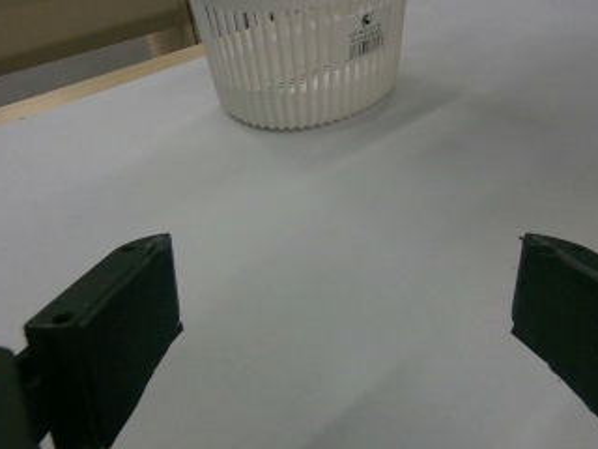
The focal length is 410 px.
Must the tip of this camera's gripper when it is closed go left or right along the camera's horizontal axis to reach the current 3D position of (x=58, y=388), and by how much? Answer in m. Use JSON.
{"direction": "left", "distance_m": 0.051}

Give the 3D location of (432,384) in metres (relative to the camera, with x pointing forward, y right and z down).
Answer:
(0.158, 0.053, 0.063)

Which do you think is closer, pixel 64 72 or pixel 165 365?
pixel 165 365

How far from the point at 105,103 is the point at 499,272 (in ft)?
1.112

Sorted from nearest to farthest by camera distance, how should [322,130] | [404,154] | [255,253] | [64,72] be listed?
[255,253] → [404,154] → [322,130] → [64,72]

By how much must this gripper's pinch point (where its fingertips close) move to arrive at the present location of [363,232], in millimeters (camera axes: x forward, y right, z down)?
(108, 21, -3)

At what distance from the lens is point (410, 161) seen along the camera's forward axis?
0.264m

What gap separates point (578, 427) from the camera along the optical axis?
0.464 ft

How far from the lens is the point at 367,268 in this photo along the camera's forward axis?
203 mm

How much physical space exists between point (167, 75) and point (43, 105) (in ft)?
0.430

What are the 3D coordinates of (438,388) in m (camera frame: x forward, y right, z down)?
(0.156, 0.055, 0.064)

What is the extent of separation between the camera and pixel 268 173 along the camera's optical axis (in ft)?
0.878

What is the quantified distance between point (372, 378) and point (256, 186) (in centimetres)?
14.1

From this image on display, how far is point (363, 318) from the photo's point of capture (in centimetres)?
18.2

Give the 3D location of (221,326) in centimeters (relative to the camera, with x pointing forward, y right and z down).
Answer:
(18.5, -3.5, 4.6)

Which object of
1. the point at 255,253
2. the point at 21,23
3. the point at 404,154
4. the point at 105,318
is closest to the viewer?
the point at 105,318

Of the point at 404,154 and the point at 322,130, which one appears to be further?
the point at 322,130

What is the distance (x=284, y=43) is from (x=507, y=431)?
23.4 cm

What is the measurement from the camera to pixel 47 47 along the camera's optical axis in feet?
4.678

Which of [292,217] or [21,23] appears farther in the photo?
[21,23]

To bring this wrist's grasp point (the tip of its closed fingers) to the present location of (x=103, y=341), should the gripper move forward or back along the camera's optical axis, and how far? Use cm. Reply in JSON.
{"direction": "back", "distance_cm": 4.6}

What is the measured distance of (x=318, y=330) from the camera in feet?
0.591

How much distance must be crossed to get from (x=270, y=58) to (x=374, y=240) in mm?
137

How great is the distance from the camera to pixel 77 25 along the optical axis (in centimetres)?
143.3

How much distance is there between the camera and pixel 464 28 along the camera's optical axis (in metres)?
0.427

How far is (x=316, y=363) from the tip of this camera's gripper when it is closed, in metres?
0.075
